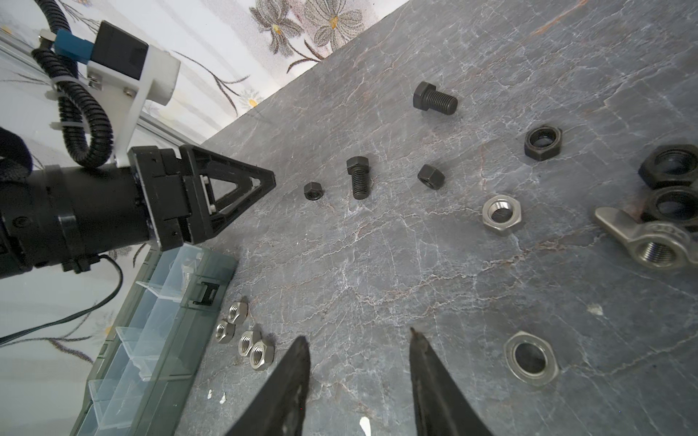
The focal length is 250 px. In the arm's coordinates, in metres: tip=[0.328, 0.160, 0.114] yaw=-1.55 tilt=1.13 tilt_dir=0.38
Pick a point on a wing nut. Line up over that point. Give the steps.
Wing nut: pixel (650, 242)
Spot straight below the gripper: (447, 356)
Offset right in the picture ≈ 0.114 m
Offset up in the picture ≈ 0.042 m
Picture right, in the arm's axes = (cos(yaw), sin(yaw)) = (cos(-1.55), sin(-1.55)) = (0.021, -1.000)
Picture up, in the arm's axes = (-sin(yaw), cos(yaw)) = (1.000, 0.021)
Move = offset right × picture right + offset up × picture up = 0.114 × (0.021, -1.000) + 0.042 × (1.000, 0.021) = (0.044, -0.113) m
Target = tip + move = (0.328, 0.160) + (0.044, -0.113) = (0.372, 0.047) m
Length of the move = √(0.044² + (-0.113)²) = 0.121 m
Lined up to begin with (within 0.02 m)? 0.121 ≥ 0.02, so no
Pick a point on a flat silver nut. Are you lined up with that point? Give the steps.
Flat silver nut: pixel (532, 362)
Spot straight below the gripper: (447, 356)
Offset right in the picture ≈ 0.048 m
Offset up in the picture ≈ -0.005 m
Picture right, in the arm's axes = (cos(yaw), sin(yaw)) = (cos(-1.55), sin(-1.55)) = (0.021, -1.000)
Picture up, in the arm's axes = (-sin(yaw), cos(yaw)) = (1.000, 0.021)
Move = offset right × picture right + offset up × picture up = 0.048 × (0.021, -1.000) + (-0.005) × (1.000, 0.021) = (-0.004, -0.048) m
Target = tip + move = (0.328, 0.160) + (-0.004, -0.048) = (0.324, 0.112) m
Length of the move = √((-0.004)² + (-0.048)²) = 0.048 m
Lined up (within 0.02 m)? 0.048 ≥ 0.02, so no
